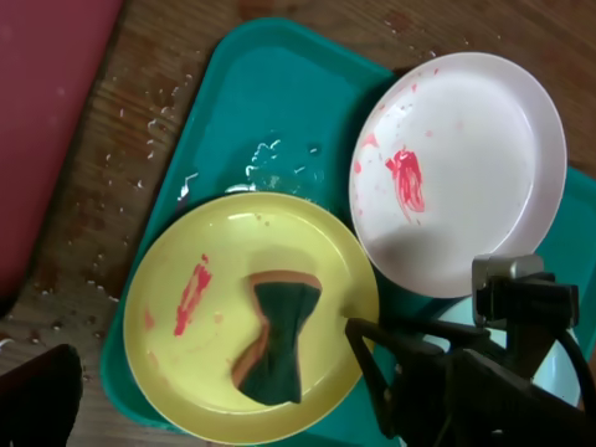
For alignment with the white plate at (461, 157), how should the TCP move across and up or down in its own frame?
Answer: Right by 0.159 m, down by 0.022 m.
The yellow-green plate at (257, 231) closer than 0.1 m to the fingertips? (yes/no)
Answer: No.
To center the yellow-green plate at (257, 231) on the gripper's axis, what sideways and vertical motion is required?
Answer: Left by 0.006 m, down by 0.065 m.
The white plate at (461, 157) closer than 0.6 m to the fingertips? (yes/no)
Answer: Yes.
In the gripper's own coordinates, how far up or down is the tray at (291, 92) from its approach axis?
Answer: Up by 0.029 m.
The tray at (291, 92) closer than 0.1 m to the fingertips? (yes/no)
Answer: No.
